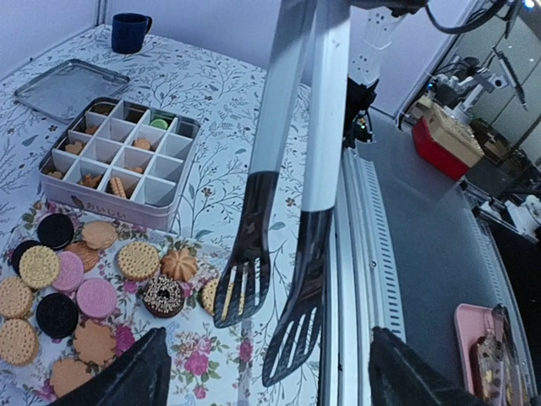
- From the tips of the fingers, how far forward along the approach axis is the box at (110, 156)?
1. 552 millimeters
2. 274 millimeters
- 2
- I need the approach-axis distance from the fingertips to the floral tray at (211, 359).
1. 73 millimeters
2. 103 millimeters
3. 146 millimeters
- 2
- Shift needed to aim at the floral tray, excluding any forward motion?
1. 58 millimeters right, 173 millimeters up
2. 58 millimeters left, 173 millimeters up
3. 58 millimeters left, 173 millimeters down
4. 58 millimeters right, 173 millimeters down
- 3
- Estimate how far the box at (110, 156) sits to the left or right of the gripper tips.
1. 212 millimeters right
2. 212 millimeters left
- 2
